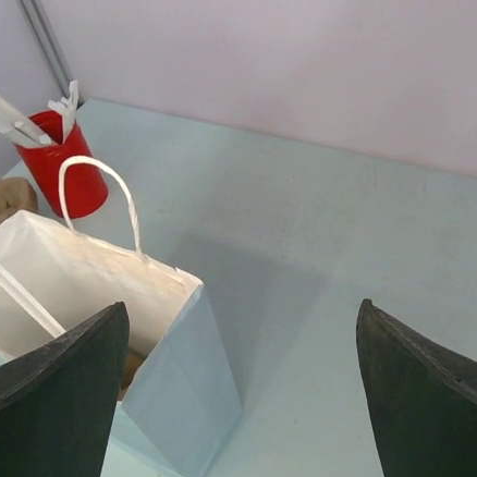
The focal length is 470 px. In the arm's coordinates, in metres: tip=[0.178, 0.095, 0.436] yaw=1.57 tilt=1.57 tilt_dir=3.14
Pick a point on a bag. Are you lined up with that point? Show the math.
Bag: pixel (183, 392)
Going straight down, the gripper lands: below the picture
Gap right in the picture ≈ -0.082 m
Gap up in the picture ≈ 0.084 m
Picture right, in the arm's axes = (cos(yaw), sin(yaw)) = (cos(1.57), sin(1.57)) = (0.001, 1.000)
Picture up, in the arm's axes = (-sin(yaw), cos(yaw)) = (-1.000, 0.001)
Move = gap right · picture right + gap up · picture up = -0.082 · (0.001, 1.000) + 0.084 · (-1.000, 0.001) = (-0.084, -0.082) m
Target = tip + move = (0.178, 0.095) + (-0.084, -0.082) = (0.094, 0.013) m
Length of the move = √((-0.084)² + (-0.082)²) = 0.117 m
Lined up (within 0.02 m)? 0.117 ≥ 0.02, so no
